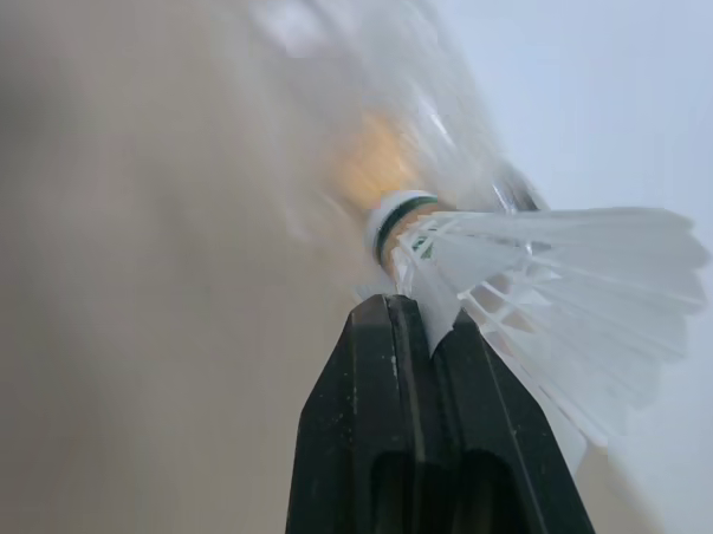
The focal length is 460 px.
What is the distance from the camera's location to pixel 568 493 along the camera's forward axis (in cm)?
5.6

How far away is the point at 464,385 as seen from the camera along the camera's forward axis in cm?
6.4

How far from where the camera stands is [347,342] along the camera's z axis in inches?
2.84

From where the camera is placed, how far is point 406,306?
0.080 m

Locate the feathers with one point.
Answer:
[550,278]

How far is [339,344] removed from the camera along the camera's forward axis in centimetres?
7.3

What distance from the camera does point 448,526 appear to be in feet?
0.202
